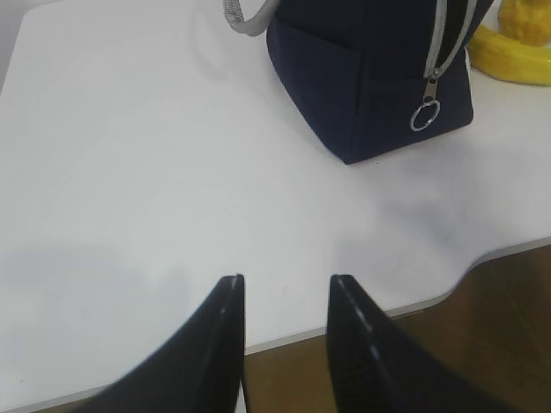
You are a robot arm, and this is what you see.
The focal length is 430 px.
Query: distance from camera to the point at (505, 175) in metres?
Result: 0.392
Query: How far does the point at (426, 126) lie from the point of view of this shot in metres?
Result: 0.399
Query: Taking depth into account, what's the distance between the point at (133, 65) and the point at (226, 199) in metres?
Result: 0.260
Query: Tell me how far into the scene the point at (413, 196) sits, measured from the camera. (in metres)
Result: 0.390
Query: Check: the point at (127, 309) nearer than 0.8 metres to camera?
Result: Yes
